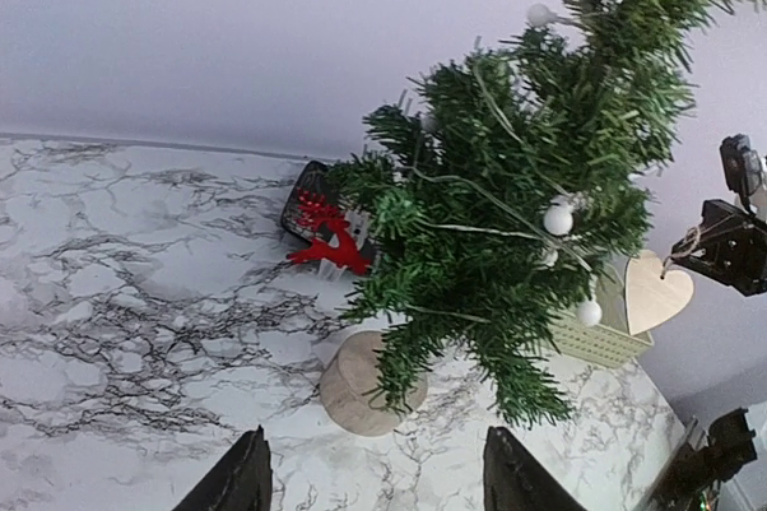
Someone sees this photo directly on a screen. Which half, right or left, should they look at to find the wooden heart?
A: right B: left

A

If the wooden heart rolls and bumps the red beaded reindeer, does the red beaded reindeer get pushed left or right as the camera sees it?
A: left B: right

A

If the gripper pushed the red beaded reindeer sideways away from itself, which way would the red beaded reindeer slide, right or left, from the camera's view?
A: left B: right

A

